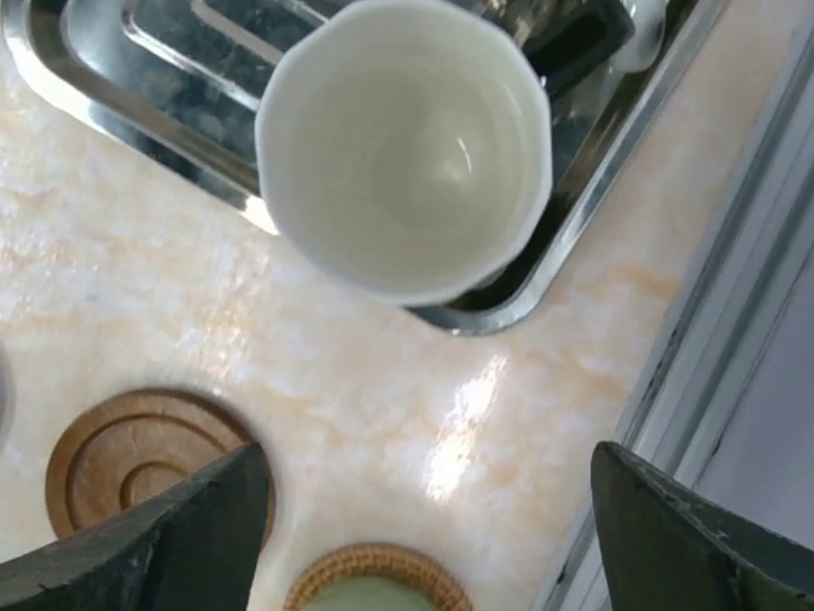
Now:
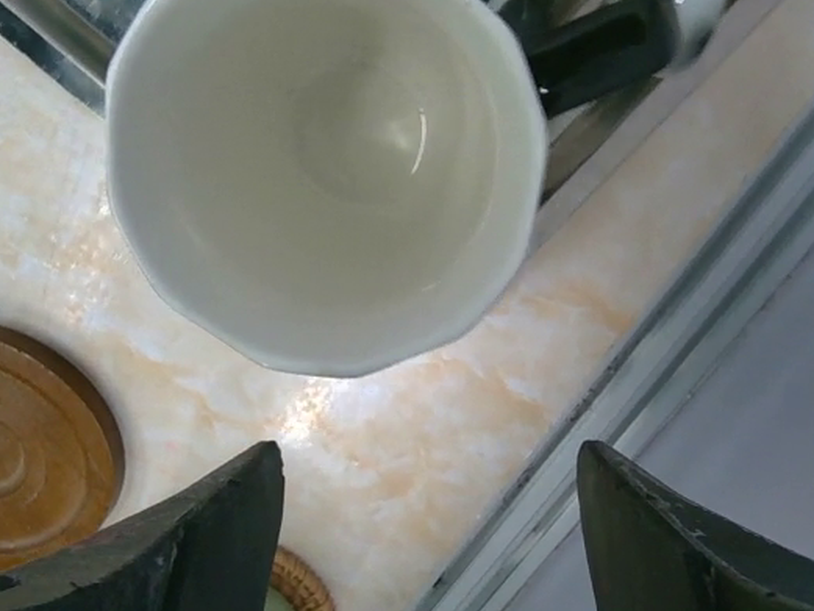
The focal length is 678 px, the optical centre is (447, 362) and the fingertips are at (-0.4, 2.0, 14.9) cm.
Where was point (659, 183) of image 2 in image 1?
[669, 166]
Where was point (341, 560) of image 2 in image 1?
[470, 555]
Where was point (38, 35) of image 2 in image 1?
[184, 158]
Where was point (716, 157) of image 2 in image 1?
[711, 135]
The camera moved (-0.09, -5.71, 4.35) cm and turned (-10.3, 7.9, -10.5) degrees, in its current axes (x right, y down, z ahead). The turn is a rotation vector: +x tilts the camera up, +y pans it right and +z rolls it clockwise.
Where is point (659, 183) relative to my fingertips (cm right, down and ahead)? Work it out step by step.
Match in image 1: (669, 166)
Lens distortion: small
With the camera's turn undone = (669, 166) rotated by (10.3, -7.9, 10.5) degrees = (624, 74)
Parallax in y = 74 - 183 = -109 px
Pixels from centre = 74 - 362 = -288 px
Depth = (focal length · move down - pixels from centre · move ahead) / parallax = (678 · (-5.71) - (-288) · 4.35) / (-109) = (-3871.38 - (-1252.8)) / (-109) = -2618.58 / (-109) = 24.0 cm
Right of the camera = (x - centre x) · depth / focal length = (659 - 447) · 24.0 / 678 = 7.5 cm
Down from the camera = (y - centre y) · depth / focal length = (183 - 362) · 24.0 / 678 = -6.3 cm
From the fingertips = (right, down, depth) - fingertips = (7.5, -6.3, 24.0) - (-0.4, 2.0, 14.9) = (7.9, -8.3, 9.1) cm
If I closed now, would that point be between the fingertips? no
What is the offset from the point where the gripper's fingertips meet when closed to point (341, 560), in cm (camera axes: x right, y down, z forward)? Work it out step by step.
Match in image 1: (470, 555)
Lens distortion: small
With the camera's turn undone = (470, 555) rotated by (10.3, -7.9, 10.5) degrees = (354, 422)
Parallax in y = 422 - 560 = -138 px
Pixels from centre = 422 - 362 = 60 px
Depth = (focal length · move down - pixels from centre · move ahead) / parallax = (678 · (-5.71) - 60 · 4.35) / (-138) = (-3871.38 - 261) / (-138) = -4132.38 / (-138) = 29.9 cm
Right of the camera = (x - centre x) · depth / focal length = (341 - 447) · 29.9 / 678 = -4.7 cm
Down from the camera = (y - centre y) · depth / focal length = (560 - 362) · 29.9 / 678 = 8.7 cm
From the fingertips = (right, down, depth) - fingertips = (-4.7, 8.7, 29.9) - (-0.4, 2.0, 14.9) = (-4.3, 6.7, 15.0) cm
If I closed now, would that point be between the fingertips? no
